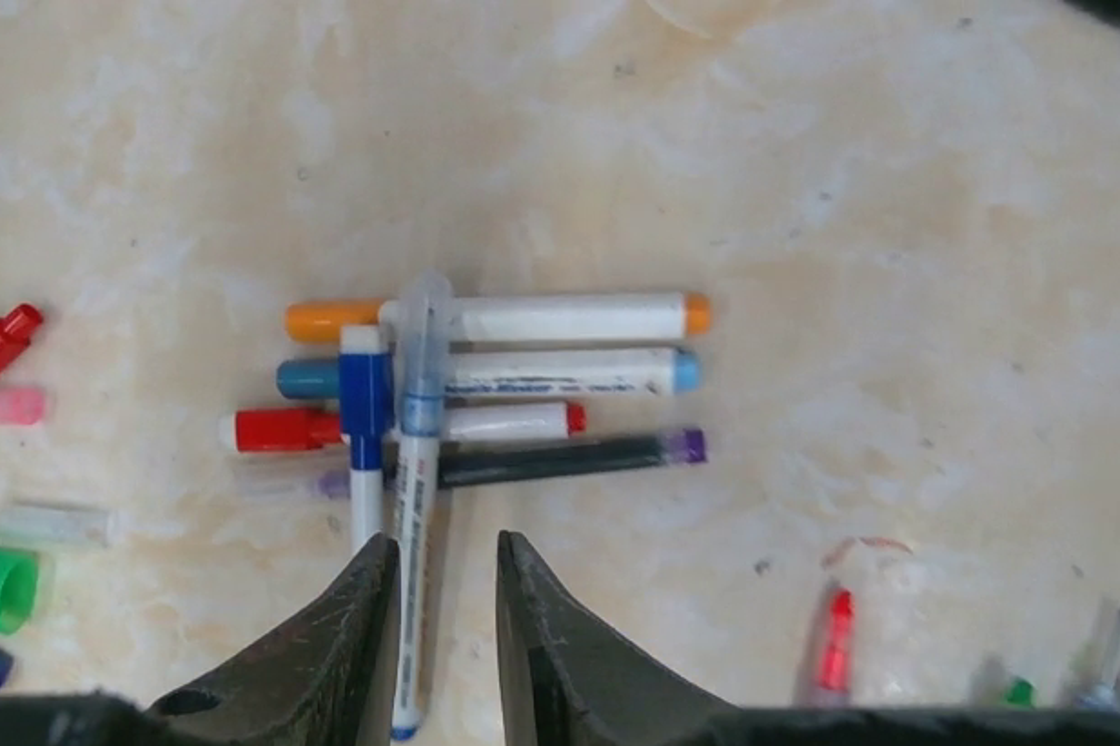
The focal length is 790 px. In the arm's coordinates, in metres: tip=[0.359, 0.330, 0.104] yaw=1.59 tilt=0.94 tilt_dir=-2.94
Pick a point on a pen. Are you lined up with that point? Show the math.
Pen: at (429, 294)
Going straight down, the gripper lands at: (523, 525)
Error right in the image ≈ -0.025 m
Error up in the image ≈ 0.065 m
Image right, in the arm's axes = (cos(yaw), sin(yaw)) = (cos(1.59), sin(1.59)) = (-0.019, 1.000)
Image up, in the arm's axes = (-sin(yaw), cos(yaw)) = (-1.000, -0.019)
Move = error right * image right + error up * image up = -0.025 * (-0.019, 1.000) + 0.065 * (-1.000, -0.019) = (-0.065, -0.026) m
New position = tip + move = (0.359, 0.330) + (-0.065, -0.026) = (0.294, 0.304) m
Distance to move = sqrt((-0.065)^2 + (-0.026)^2) = 0.070 m
Lined up (within 0.02 m)? 0.070 >= 0.02, so no
